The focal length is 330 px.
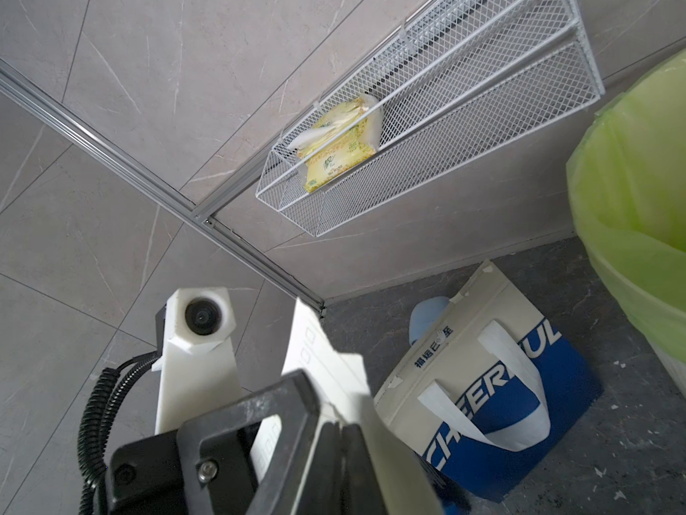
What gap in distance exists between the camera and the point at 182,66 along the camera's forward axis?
0.52m

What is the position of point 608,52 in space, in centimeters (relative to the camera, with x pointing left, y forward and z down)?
(-30.8, 37.2, -22.1)

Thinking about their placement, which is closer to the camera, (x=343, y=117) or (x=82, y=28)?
(x=343, y=117)

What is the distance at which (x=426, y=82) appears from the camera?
0.39 metres

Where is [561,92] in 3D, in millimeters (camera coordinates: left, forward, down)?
(-234, 345, -165)

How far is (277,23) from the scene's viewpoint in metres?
0.43

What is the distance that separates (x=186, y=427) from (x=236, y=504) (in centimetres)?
3.5

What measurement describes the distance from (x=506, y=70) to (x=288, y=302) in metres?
0.77

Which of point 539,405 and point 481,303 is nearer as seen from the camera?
point 481,303

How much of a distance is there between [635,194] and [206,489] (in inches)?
15.46

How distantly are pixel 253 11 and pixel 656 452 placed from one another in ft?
2.27

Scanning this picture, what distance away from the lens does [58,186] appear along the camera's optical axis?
63.8cm

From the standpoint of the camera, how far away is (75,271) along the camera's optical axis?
2.063ft

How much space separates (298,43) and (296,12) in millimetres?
36

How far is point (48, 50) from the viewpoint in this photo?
0.55 m

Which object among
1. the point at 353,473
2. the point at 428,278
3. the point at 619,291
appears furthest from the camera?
the point at 428,278

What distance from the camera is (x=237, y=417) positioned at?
0.407ft

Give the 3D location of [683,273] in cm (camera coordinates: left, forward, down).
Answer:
(-19.5, 18.6, 0.8)

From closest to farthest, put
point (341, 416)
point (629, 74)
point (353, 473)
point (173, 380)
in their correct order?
point (353, 473)
point (341, 416)
point (173, 380)
point (629, 74)

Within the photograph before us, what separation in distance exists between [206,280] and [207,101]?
0.40 metres

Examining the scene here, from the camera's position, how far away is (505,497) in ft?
1.46

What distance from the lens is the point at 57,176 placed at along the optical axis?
64.0 cm

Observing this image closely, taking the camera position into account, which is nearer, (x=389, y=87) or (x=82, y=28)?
(x=389, y=87)
